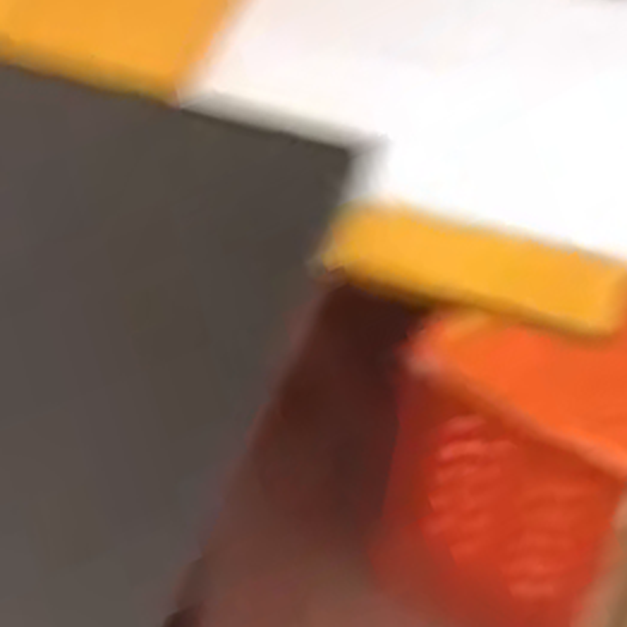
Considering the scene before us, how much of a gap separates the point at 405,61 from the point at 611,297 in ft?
0.739

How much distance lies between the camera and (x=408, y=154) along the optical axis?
91.1 centimetres

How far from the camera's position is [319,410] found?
1095 millimetres

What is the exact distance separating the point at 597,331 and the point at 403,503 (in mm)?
355

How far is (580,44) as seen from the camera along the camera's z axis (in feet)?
2.789

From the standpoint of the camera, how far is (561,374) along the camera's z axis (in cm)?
133.0

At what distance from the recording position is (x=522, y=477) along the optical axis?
3.193 feet

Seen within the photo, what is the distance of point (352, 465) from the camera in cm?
110.2

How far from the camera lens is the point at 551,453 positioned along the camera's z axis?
96.0cm

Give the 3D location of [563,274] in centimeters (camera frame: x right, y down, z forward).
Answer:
(13.4, -2.1, 78.0)

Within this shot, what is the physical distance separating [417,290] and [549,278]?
0.260 ft

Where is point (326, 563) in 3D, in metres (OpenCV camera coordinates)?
(0.011, 0.188, 1.123)

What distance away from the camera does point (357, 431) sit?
1.092 m

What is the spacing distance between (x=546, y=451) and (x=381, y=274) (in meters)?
0.214

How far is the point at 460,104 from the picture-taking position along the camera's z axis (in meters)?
0.894

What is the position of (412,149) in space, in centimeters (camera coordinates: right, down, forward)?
(6.2, -10.2, 90.9)
